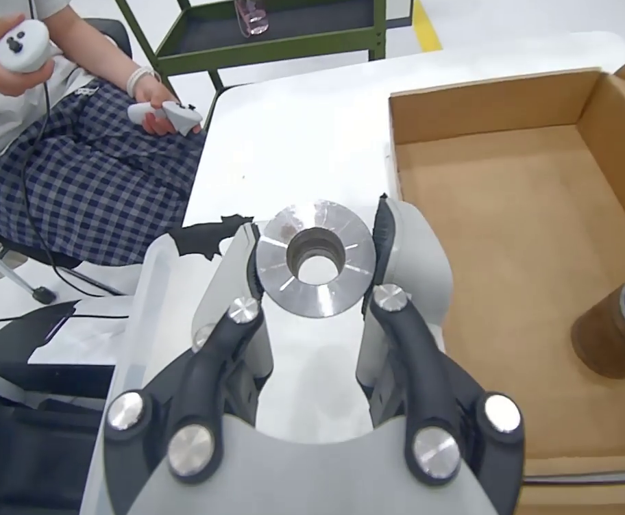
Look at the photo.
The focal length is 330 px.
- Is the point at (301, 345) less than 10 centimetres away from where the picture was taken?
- Nope
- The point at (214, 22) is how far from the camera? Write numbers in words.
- One hundred centimetres
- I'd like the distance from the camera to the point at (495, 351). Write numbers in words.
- Twenty-five centimetres
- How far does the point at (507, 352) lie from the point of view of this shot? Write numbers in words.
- Twenty-five centimetres
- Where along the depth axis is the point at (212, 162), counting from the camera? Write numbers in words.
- Forty-three centimetres
